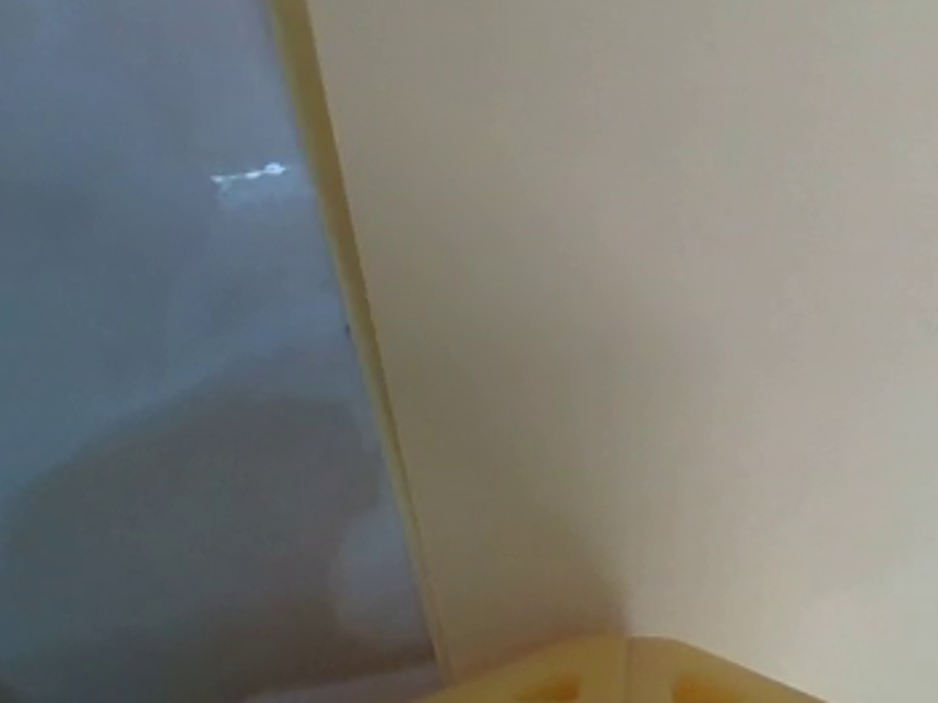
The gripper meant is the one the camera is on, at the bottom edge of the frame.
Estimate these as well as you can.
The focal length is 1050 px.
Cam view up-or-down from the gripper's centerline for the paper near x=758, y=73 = Up.
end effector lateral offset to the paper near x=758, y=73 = Right 0.011 metres.
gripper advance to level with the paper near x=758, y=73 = 0.022 metres.
